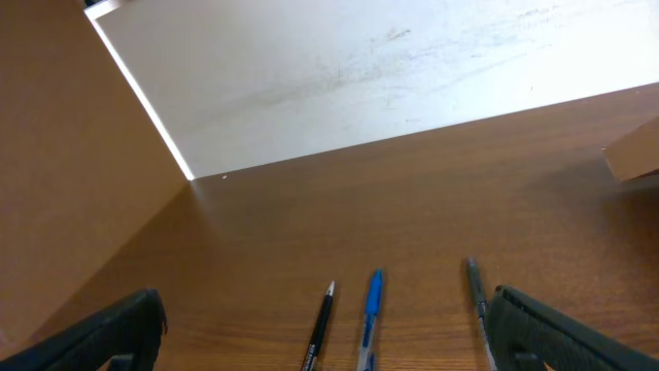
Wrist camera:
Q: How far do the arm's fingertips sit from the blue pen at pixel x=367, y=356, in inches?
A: 7.8 in
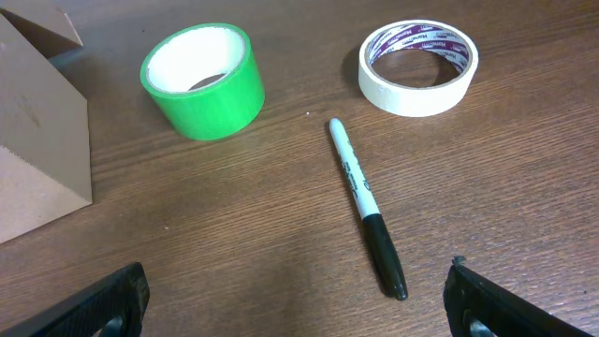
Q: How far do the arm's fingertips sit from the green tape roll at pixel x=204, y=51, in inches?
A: 9.5 in
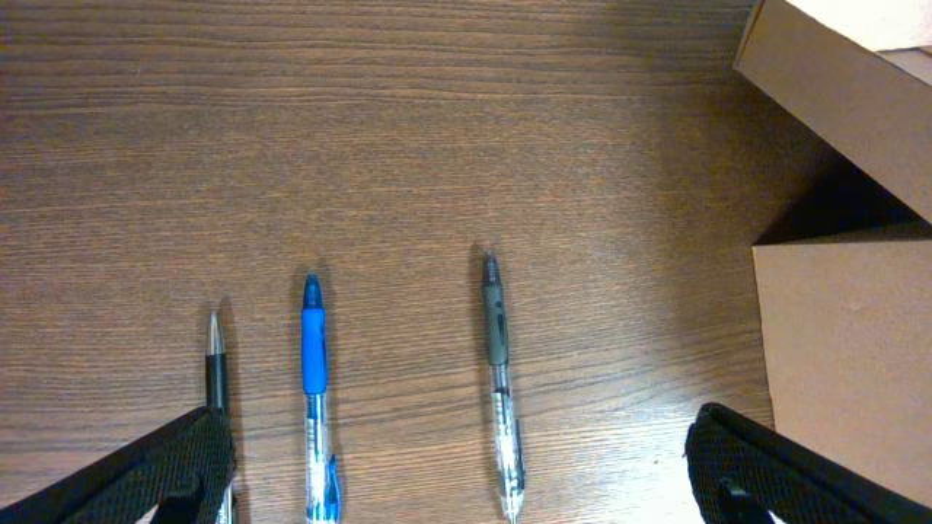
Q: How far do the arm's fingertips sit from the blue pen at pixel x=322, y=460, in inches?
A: 6.5 in
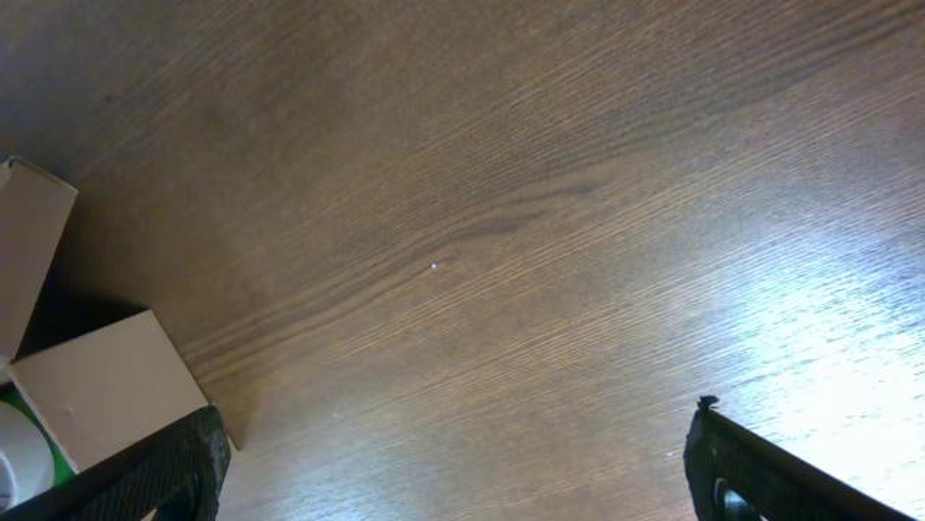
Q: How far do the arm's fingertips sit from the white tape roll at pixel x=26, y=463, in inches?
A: 15.7 in
